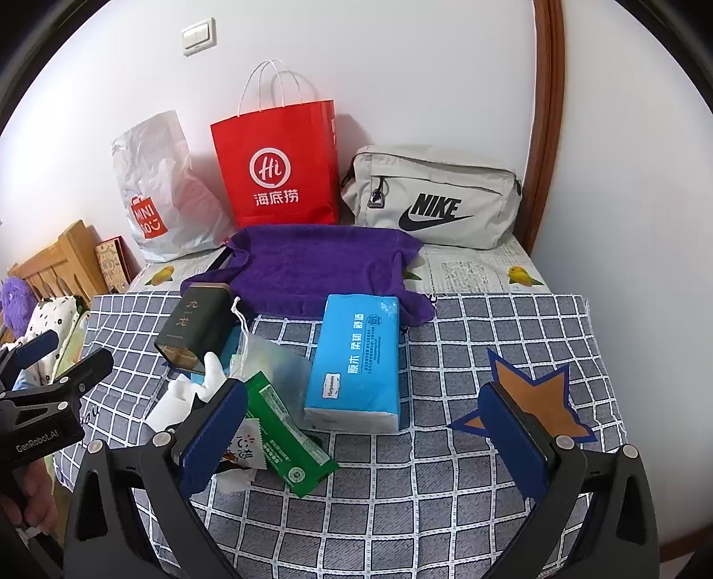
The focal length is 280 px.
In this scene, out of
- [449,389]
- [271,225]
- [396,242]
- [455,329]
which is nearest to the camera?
[449,389]

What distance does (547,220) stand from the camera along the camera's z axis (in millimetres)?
578

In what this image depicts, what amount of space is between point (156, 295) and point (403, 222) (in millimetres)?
497

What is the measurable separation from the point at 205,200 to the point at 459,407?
1.959 feet

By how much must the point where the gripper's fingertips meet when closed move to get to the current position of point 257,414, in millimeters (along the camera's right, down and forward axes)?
(-100, 69, 102)

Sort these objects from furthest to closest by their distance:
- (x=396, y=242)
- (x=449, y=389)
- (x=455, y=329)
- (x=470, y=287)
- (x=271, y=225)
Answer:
(x=271, y=225) → (x=396, y=242) → (x=470, y=287) → (x=455, y=329) → (x=449, y=389)

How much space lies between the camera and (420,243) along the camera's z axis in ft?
1.686

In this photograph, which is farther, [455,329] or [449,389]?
[455,329]

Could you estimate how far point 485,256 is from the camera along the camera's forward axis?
1.655 feet

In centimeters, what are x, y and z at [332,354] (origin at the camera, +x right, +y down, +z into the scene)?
(-3.1, 5.3, 27.8)

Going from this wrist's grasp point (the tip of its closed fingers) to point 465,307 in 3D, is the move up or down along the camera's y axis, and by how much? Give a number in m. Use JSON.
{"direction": "up", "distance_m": 0.031}

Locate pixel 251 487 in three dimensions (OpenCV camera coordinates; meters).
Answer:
(-0.116, 0.192, 0.222)

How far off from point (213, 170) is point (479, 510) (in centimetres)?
82.4

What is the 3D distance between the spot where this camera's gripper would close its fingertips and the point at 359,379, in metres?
0.129

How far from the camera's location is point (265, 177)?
1.568 ft

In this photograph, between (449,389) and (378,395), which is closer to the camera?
(378,395)

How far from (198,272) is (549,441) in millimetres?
596

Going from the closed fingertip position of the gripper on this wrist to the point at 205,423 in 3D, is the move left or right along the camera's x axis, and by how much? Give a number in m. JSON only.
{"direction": "left", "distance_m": 0.052}

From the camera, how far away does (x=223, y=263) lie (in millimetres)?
475

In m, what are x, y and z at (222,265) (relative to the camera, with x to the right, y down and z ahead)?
(-0.265, -0.072, 0.471)

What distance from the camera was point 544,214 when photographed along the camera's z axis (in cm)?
58.2

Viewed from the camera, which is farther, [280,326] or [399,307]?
[280,326]

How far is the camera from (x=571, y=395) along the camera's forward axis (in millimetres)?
267

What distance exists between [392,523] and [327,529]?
62mm

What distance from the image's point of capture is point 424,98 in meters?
0.472

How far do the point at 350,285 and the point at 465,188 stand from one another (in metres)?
0.292

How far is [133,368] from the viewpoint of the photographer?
1.053 ft
